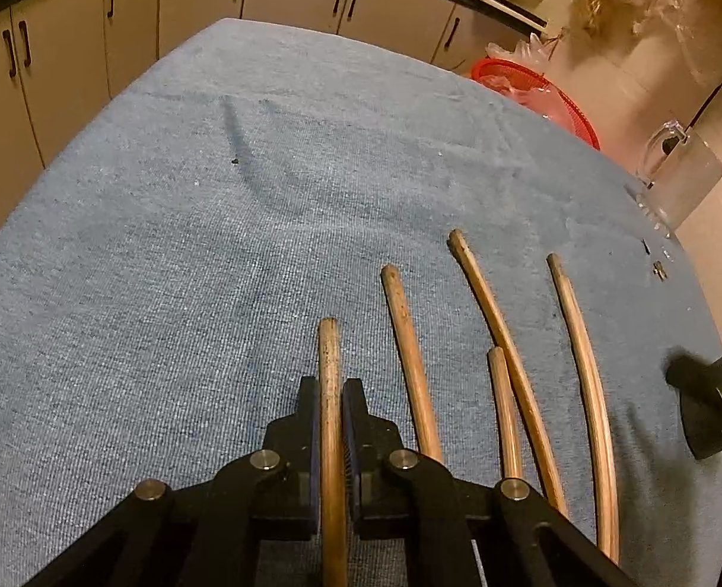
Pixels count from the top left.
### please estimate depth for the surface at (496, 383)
15.3 cm

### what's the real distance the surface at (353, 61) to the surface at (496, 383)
32.7 cm

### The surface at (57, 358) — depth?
9.8 cm

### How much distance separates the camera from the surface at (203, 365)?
11.9 cm

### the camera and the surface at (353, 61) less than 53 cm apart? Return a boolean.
true

